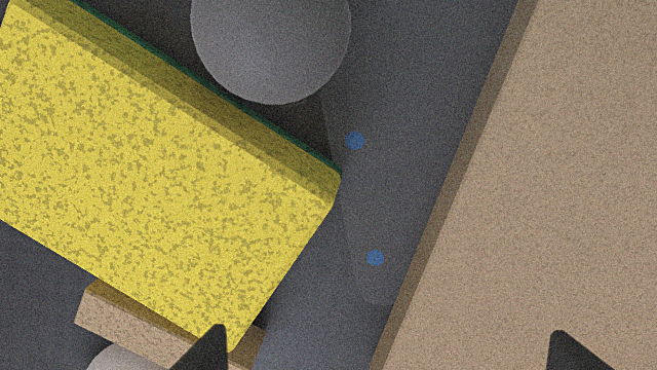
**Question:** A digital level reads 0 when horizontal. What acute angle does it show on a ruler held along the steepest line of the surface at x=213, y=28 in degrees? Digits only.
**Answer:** 27

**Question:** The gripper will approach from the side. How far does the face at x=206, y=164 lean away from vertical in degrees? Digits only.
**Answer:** 90

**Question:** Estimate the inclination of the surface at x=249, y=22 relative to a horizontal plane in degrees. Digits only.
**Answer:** 5

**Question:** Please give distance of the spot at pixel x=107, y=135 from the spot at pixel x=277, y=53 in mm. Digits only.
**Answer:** 59

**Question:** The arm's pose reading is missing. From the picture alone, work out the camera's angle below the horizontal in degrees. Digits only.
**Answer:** 69

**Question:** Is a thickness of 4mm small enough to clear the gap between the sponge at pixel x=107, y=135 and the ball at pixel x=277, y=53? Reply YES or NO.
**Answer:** YES

